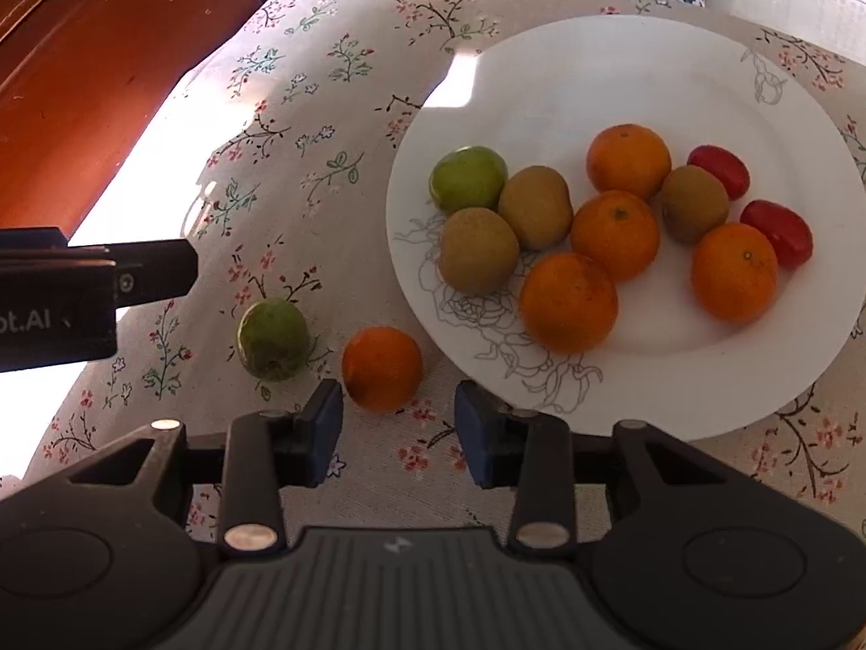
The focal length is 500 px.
Operator: After trading the spots of the red fruit near <781, 226> and the orange near <567, 300>, which way would the orange near <567, 300> have moved in the picture, left or right?
Robot: right
Operator: Which side of the red fruit near <781, 226> would I tap, left or right as seen in the image, to move it closer to the orange near <567, 300>?
Robot: right
Operator: Suppose the image is cut down the middle and the two halves trade places. Would the green fruit near <271, 333> then sit in the right-hand half?
Robot: yes
